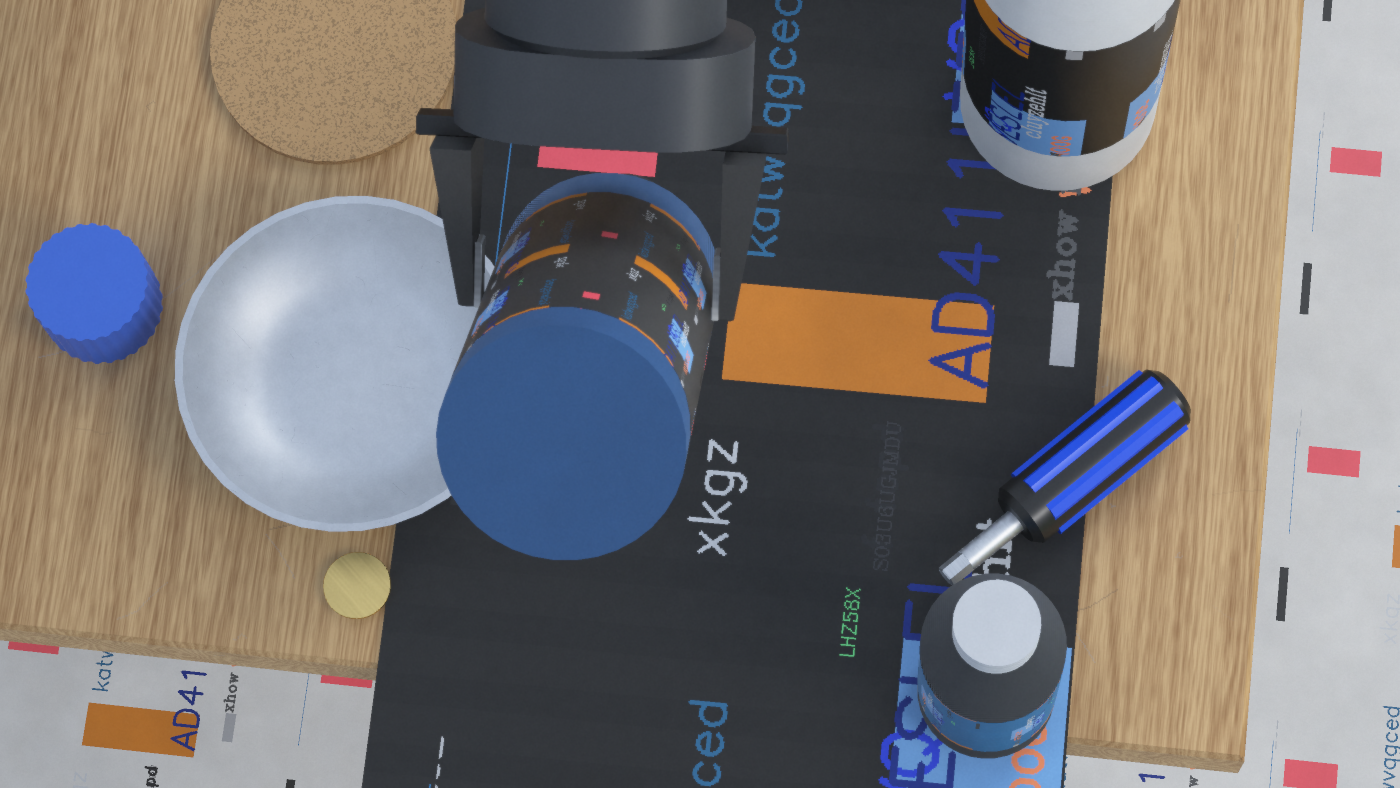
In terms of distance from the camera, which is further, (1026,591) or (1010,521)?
(1010,521)

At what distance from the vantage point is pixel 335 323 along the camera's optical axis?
4.633 feet

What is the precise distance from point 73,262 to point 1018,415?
0.363 m

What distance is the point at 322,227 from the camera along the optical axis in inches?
55.28

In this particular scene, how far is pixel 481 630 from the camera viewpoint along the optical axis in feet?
4.533

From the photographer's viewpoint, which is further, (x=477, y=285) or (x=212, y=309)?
(x=212, y=309)

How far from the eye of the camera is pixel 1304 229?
232.5 centimetres

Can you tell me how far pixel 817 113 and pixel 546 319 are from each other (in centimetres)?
47.4

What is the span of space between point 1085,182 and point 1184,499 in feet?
0.422

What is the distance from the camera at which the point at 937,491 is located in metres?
1.388

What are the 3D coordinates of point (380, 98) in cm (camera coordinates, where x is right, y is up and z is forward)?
(-12.5, 11.5, 143.7)

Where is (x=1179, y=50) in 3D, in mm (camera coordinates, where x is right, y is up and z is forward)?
(186, 134, 1432)

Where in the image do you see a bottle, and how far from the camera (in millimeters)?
[581,370], 972 millimeters

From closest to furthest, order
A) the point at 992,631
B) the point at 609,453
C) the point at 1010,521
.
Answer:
the point at 609,453
the point at 992,631
the point at 1010,521

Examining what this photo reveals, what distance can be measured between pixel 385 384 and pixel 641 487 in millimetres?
436

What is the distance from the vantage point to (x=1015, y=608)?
125.2 centimetres

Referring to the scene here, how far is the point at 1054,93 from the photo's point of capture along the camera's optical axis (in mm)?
1316

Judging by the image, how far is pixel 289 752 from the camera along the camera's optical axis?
7.428ft
